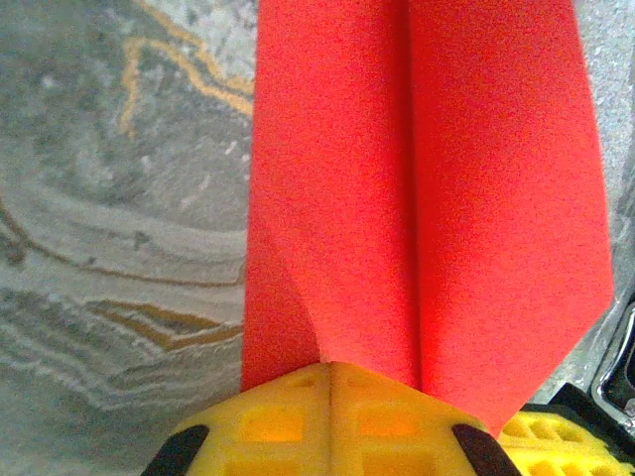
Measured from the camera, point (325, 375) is 82 mm away.
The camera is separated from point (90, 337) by 56 mm.
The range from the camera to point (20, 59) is 42 mm.
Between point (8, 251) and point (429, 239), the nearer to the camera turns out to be point (8, 251).
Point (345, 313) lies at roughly 89 mm from the camera.
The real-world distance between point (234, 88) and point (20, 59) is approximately 25 mm.
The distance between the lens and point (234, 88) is 57 mm.
